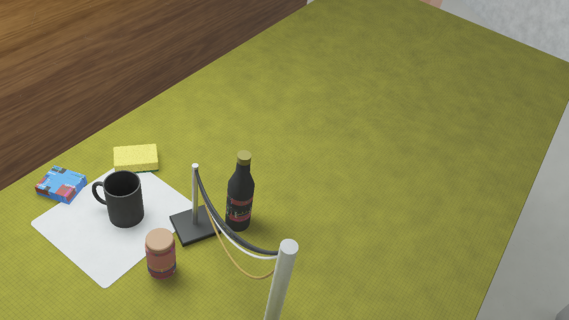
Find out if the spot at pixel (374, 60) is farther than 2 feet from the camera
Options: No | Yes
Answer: Yes
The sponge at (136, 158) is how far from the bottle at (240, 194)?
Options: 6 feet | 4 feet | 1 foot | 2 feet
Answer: 1 foot
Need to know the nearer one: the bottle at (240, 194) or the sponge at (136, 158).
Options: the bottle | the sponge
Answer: the bottle
